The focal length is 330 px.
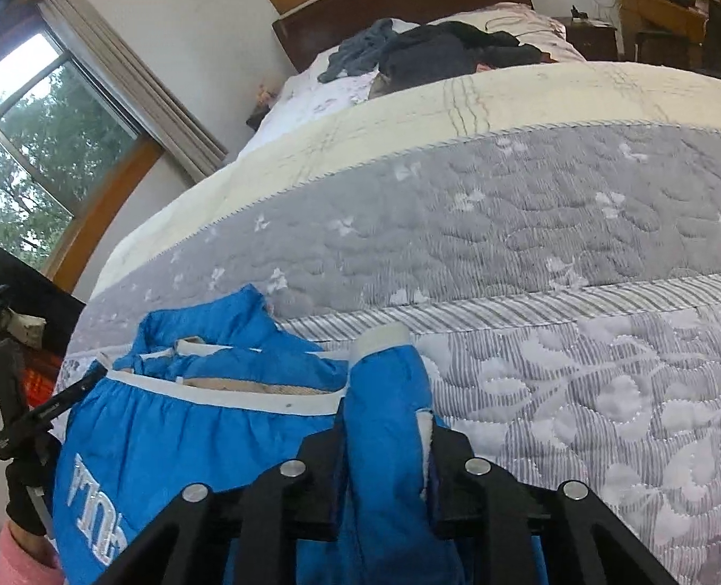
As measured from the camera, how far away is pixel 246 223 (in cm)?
31.2

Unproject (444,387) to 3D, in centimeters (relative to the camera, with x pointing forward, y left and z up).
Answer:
(13.5, -3.6, -4.1)

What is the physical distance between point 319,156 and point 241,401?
0.855 ft

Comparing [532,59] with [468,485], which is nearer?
[468,485]

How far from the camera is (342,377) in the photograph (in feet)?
0.466

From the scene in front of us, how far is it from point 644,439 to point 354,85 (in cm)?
166.7

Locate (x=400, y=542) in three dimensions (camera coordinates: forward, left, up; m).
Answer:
(0.078, -0.011, -0.077)

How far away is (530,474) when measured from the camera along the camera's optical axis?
0.098 meters

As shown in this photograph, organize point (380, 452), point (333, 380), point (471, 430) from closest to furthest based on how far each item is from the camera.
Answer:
point (380, 452) < point (471, 430) < point (333, 380)

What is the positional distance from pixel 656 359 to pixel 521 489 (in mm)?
93

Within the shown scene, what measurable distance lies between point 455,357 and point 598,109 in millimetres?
242

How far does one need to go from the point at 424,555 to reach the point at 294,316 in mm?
158

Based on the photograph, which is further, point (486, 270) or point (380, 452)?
point (486, 270)

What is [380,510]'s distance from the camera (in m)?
0.084

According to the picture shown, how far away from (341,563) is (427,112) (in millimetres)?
345

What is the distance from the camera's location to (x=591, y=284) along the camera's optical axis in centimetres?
12.4

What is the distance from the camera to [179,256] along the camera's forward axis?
0.372m

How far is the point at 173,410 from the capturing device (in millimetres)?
174

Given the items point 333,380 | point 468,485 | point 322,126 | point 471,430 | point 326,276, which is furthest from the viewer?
point 322,126

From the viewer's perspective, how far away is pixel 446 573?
2.77 inches

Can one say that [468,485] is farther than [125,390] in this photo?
No

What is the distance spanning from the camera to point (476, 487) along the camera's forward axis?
6.5 cm

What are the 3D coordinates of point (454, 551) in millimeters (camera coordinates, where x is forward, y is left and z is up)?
(73, -28, -79)
